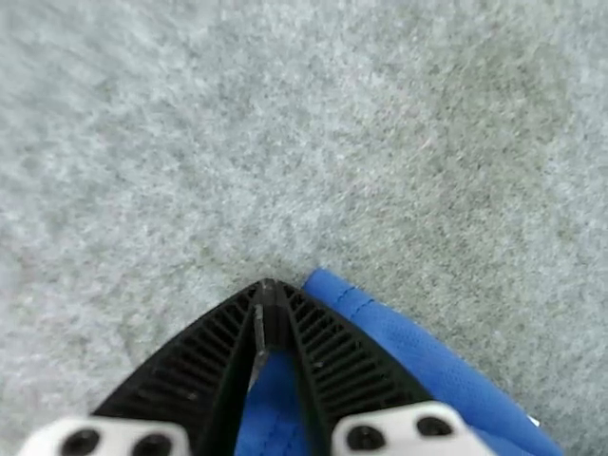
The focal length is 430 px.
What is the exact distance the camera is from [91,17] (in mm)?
98

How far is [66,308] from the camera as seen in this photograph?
0.363 feet

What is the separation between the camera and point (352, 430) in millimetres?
73

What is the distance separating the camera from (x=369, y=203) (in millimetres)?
123

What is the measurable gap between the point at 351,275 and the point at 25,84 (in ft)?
0.313

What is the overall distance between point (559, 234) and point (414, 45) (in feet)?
0.257

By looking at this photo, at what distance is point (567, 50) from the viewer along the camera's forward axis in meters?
0.126

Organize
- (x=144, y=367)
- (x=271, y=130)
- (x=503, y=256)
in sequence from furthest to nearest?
1. (x=503, y=256)
2. (x=271, y=130)
3. (x=144, y=367)

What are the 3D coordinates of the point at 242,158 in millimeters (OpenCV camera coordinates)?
(-13, -17, 112)

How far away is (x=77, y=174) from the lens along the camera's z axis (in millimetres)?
104

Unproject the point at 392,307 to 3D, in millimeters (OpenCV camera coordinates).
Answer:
(31, 26, 132)

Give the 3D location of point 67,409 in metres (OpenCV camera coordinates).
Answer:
(-0.060, 0.050, 0.116)

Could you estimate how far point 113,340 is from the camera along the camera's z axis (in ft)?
0.377

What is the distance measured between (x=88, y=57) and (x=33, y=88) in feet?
0.047

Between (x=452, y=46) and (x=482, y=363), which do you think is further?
(x=482, y=363)

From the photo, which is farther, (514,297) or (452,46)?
(514,297)

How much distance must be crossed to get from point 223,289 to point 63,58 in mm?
68

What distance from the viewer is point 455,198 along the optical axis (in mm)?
129

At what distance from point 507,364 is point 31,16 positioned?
6.65 inches

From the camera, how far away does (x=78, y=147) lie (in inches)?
4.06

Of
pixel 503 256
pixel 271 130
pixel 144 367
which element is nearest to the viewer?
pixel 144 367

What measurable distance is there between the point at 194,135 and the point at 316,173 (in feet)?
0.110
